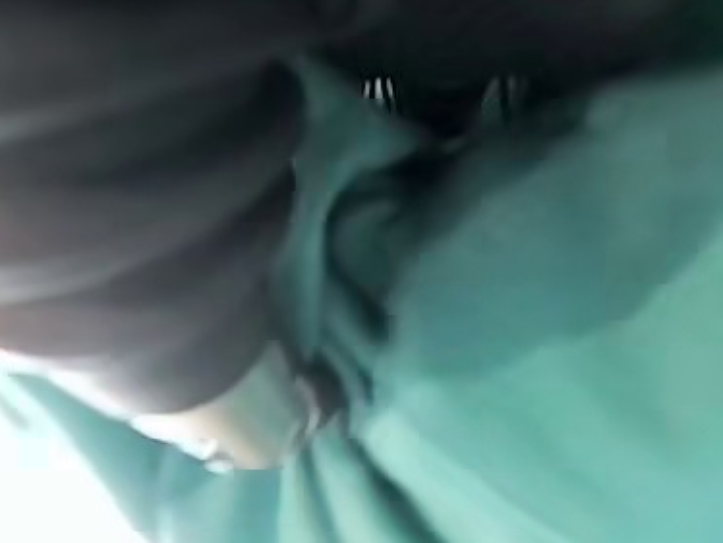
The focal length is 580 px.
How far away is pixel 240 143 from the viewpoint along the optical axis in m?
0.080

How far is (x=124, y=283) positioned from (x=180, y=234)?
0.035 feet

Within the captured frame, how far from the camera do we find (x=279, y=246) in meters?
0.099

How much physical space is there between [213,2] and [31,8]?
1.7 centimetres

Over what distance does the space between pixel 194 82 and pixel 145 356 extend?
0.149ft

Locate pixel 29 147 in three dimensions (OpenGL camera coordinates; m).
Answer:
(-0.034, 0.013, -0.061)

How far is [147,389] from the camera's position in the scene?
96 millimetres

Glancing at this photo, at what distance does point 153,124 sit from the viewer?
0.068 metres

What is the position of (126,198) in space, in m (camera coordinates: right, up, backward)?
(-0.028, 0.009, -0.070)

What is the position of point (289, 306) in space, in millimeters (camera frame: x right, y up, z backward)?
(-15, -7, -122)

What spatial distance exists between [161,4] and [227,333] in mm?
54

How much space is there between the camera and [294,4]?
0.069 m

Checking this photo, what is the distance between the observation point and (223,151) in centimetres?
7.8

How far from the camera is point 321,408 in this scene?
4.58 inches

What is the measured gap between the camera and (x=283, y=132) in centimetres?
8.6

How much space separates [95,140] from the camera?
64mm
